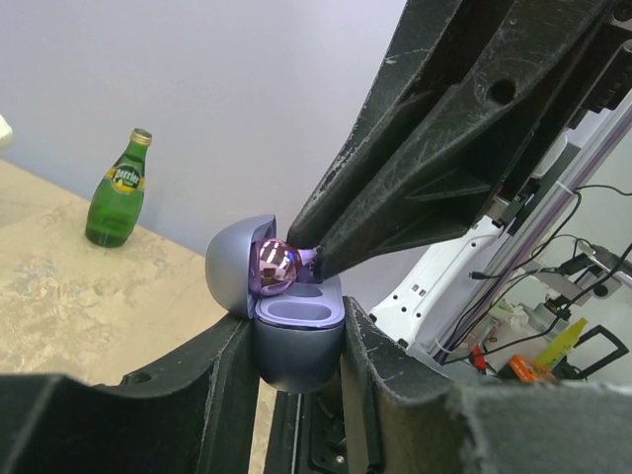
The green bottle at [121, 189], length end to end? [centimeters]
Approximately 19.0 cm

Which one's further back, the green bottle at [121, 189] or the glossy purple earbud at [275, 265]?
The green bottle

